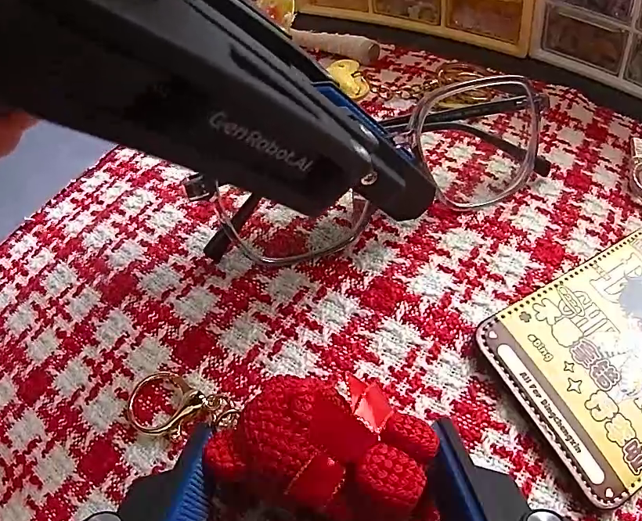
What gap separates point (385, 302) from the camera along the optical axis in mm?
152

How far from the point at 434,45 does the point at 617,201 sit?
165mm

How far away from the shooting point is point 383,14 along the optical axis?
315 millimetres

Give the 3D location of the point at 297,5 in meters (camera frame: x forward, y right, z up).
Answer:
(0.342, -0.019, 0.202)

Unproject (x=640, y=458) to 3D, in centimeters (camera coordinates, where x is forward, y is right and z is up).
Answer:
(10.3, 8.9, -5.2)

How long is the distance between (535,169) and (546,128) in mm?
42

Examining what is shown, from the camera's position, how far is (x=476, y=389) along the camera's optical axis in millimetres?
129

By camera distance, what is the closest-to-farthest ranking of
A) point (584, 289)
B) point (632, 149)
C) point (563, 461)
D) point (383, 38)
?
point (563, 461)
point (584, 289)
point (632, 149)
point (383, 38)

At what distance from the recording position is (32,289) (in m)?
0.174

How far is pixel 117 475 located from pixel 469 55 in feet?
0.933

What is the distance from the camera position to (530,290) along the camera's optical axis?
0.150 metres

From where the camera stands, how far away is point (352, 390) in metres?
0.104

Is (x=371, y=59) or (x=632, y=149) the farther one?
(x=371, y=59)

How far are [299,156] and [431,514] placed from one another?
9.0 centimetres

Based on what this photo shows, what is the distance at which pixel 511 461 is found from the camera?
0.113m

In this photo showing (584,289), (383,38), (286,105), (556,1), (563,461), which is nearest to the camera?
(286,105)

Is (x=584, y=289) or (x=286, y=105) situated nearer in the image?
(x=286, y=105)

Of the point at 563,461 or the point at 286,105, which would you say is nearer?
the point at 286,105

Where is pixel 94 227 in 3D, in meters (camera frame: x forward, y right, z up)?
(0.194, -0.099, 0.016)

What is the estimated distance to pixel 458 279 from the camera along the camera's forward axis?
156 mm

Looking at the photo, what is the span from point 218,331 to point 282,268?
0.032 m

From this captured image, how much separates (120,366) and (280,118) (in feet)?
0.349

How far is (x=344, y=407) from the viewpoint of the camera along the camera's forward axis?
98 millimetres
